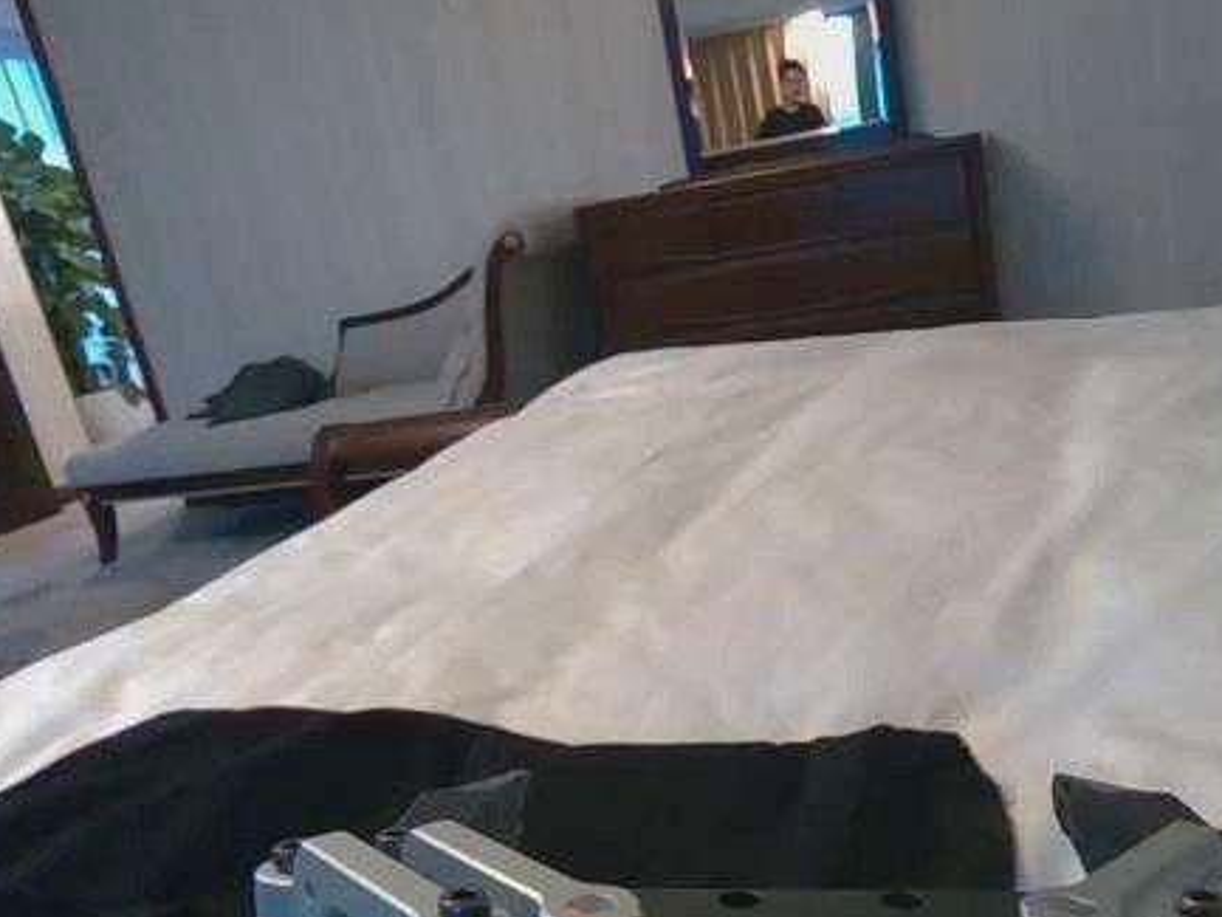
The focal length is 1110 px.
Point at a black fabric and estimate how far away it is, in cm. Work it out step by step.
Position in the image: (275, 385)
Opposite edges: (204, 401), (320, 375)
Apparent size = √((320 - 204)² + (401 - 375)²) = 119 px
True size ≈ 41.9 cm
Depth = focal length · true size / apparent size = 1110 · 41.9 / 119 = 390.8 cm
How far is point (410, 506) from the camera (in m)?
1.10
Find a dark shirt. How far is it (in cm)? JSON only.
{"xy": [783, 122], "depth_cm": 340.0}
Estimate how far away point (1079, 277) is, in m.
3.36
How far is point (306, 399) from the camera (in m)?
3.87
